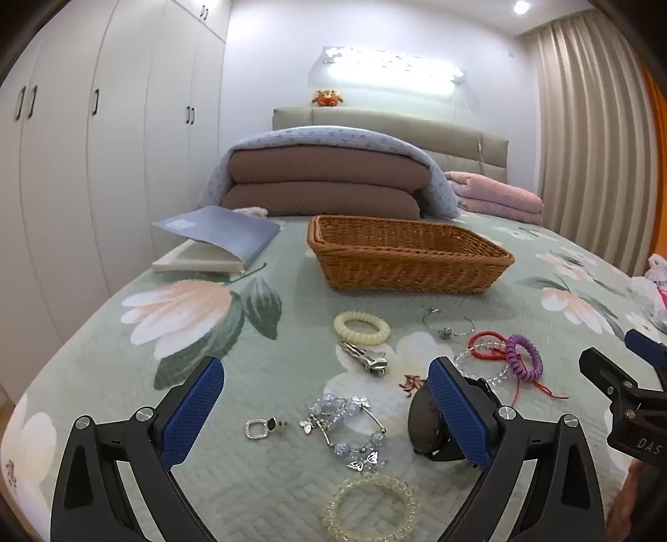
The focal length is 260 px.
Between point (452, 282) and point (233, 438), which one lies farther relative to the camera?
point (452, 282)

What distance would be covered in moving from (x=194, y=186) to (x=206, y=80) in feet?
2.870

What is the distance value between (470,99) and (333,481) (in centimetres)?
250.6

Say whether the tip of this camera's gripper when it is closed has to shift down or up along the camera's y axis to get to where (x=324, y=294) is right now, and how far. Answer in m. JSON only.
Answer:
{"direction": "up", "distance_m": 0.023}

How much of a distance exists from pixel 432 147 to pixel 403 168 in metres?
1.219

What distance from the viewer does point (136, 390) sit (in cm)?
15.4

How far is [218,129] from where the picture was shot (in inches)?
67.45

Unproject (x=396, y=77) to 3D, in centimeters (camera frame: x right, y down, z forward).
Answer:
(54.7, -166.2, 151.3)

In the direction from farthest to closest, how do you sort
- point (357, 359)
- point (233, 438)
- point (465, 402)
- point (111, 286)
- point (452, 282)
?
point (111, 286)
point (452, 282)
point (357, 359)
point (233, 438)
point (465, 402)

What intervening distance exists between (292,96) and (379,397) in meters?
2.157

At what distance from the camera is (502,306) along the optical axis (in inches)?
11.71

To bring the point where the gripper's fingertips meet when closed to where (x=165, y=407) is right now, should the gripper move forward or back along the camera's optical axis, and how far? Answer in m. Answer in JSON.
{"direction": "back", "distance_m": 0.066}

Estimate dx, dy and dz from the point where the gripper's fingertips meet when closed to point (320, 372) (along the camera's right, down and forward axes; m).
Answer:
(-0.006, 0.035, 0.067)

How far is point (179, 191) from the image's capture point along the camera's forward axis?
1.357m

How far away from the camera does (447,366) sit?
3.67 inches

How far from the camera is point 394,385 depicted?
18.5cm

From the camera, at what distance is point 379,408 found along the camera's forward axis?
0.166 metres

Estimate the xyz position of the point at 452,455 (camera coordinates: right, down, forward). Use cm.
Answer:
(7.1, 9.8, 11.1)

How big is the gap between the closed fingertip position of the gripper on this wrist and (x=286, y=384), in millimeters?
75

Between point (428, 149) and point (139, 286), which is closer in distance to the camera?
point (139, 286)

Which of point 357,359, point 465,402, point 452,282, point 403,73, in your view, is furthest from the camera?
point 403,73

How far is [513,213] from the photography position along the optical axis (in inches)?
47.03

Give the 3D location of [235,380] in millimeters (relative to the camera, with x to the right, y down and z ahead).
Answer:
(-73, 75, 184)

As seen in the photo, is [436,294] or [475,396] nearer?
[475,396]

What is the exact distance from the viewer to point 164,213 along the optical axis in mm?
1235

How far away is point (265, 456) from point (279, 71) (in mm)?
2318

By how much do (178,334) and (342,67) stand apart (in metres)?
2.203
